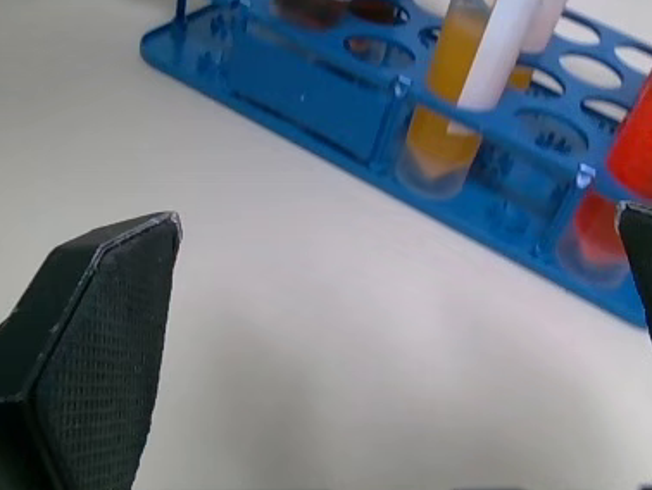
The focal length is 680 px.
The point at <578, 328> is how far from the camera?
~23.9 centimeters
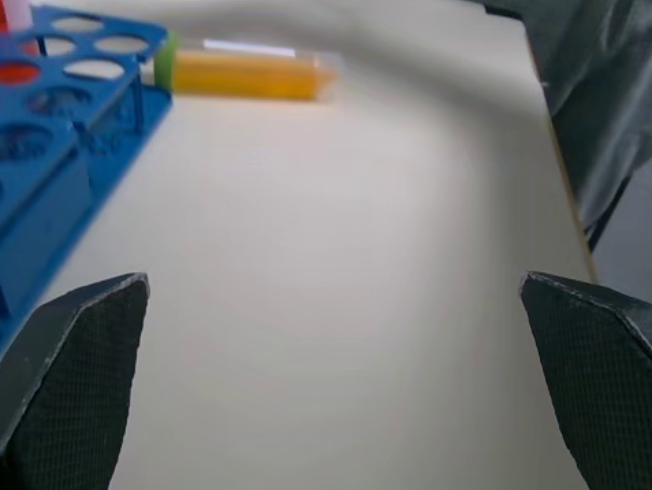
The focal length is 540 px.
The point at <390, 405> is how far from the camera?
~18.6 centimeters
